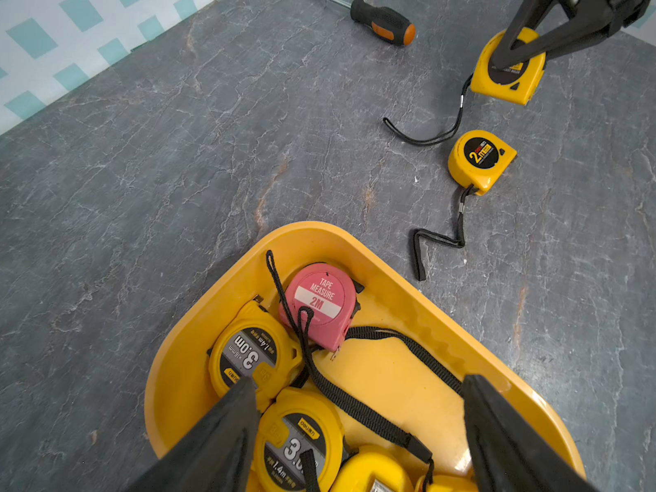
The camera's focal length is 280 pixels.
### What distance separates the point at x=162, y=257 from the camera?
27.9 centimetres

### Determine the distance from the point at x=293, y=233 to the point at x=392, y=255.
10.2 centimetres

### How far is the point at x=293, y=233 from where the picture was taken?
20.4 centimetres

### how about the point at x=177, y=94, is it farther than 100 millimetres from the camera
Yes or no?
Yes

